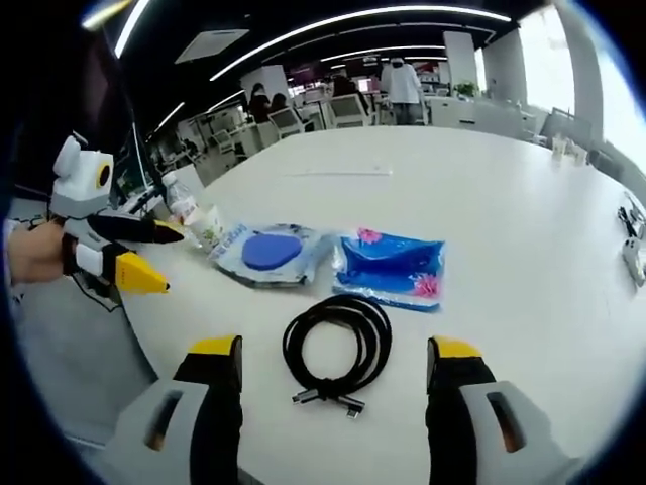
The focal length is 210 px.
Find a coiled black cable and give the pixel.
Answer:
[336,349]

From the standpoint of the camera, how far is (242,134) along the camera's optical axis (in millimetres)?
3568

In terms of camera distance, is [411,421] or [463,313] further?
[463,313]

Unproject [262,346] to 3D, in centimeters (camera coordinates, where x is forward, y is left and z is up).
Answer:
(21.3, 7.8, -11.3)

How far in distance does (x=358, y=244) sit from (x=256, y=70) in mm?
6082

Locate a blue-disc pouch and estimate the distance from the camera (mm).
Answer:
[271,252], 317 mm

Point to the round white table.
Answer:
[485, 202]

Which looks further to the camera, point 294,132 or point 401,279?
point 294,132

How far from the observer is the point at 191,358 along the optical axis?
0.237 feet

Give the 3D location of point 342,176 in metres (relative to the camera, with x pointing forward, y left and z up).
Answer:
(0.504, -0.026, 0.170)

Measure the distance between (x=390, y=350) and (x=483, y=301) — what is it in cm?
12.3

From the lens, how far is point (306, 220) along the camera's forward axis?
0.38 meters

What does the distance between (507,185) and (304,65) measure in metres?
3.53

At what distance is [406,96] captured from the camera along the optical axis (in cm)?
192.7

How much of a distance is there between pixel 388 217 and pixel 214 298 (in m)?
0.30

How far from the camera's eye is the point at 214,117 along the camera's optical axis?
13.988 ft

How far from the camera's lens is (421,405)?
0.441ft

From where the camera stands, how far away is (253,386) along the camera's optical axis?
0.18 metres

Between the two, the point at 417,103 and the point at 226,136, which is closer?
the point at 417,103

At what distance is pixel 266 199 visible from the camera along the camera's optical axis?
49.9cm

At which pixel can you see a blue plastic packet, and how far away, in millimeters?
[391, 266], 244 millimeters
